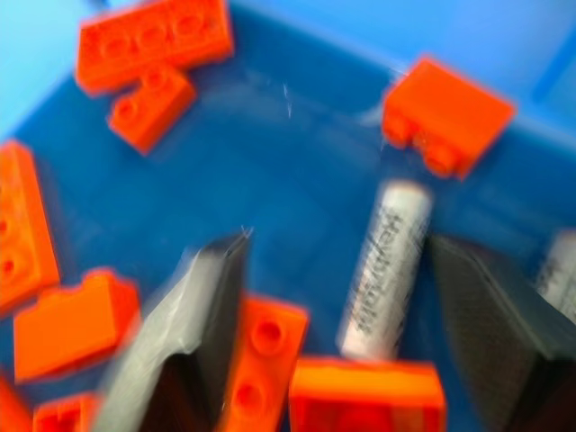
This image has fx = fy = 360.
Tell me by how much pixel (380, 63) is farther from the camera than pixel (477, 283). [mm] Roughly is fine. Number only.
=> 47
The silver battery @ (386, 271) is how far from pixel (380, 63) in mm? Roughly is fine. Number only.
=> 71
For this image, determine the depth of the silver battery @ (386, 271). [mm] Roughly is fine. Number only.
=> 95
